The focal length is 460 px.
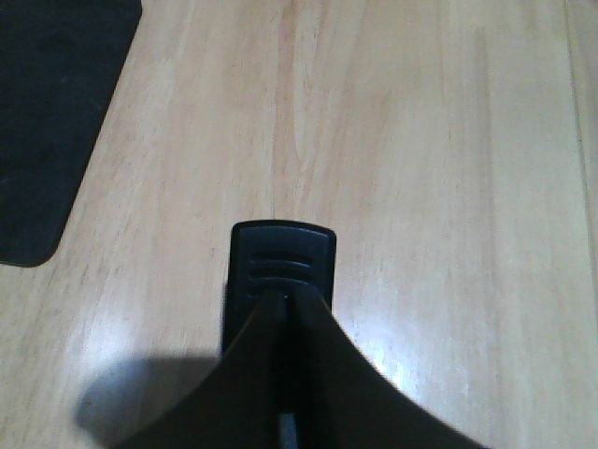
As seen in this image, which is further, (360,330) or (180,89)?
(180,89)

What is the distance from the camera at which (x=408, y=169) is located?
0.248 m

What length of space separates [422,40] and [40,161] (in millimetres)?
225

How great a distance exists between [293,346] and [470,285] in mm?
145

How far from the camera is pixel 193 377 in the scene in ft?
0.667

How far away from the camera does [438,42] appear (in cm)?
28.4

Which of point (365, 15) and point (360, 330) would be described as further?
point (365, 15)

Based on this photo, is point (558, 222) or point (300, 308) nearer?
point (300, 308)

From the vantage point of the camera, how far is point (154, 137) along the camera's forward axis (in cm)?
25.1

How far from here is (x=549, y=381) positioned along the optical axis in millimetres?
204

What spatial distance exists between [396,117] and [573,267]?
11.6 cm

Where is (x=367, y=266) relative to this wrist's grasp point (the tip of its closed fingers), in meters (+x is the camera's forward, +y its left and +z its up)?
(0.106, -0.038, 0.001)

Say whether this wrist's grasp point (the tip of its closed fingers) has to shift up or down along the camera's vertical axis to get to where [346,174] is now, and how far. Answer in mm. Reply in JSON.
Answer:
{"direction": "up", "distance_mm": 47}

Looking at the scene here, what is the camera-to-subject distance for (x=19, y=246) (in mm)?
217

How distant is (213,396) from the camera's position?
0.071 metres

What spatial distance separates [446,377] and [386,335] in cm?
3.0

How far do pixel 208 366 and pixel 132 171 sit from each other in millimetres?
107

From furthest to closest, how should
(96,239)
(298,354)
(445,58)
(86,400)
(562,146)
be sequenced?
1. (445,58)
2. (562,146)
3. (96,239)
4. (86,400)
5. (298,354)

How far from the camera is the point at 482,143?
253mm

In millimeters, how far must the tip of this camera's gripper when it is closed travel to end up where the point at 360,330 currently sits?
102

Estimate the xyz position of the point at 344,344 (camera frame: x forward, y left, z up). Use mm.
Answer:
(89, -10, -26)

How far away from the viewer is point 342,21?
0.926 feet

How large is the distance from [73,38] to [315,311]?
0.236 meters

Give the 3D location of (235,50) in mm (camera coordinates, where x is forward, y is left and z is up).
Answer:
(272, 31, 91)

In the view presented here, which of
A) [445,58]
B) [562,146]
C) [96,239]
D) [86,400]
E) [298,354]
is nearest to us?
[298,354]

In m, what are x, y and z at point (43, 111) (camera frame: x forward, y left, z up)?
(0.244, 0.129, 0.050)

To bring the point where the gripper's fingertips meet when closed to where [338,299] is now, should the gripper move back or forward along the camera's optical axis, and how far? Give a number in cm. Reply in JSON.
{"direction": "forward", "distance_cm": 10.0}
